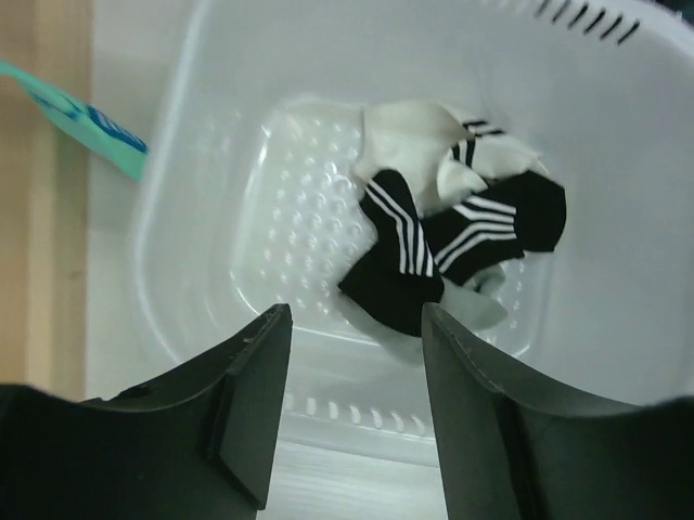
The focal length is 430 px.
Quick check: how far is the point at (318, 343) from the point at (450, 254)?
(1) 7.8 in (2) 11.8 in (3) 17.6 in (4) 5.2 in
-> (4)
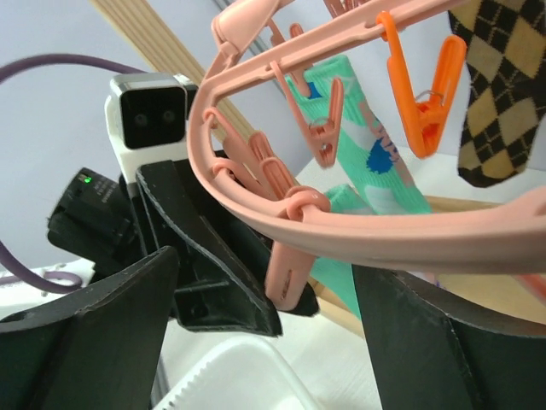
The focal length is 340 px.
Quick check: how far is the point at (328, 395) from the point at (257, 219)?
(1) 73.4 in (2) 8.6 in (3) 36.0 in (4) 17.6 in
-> (4)
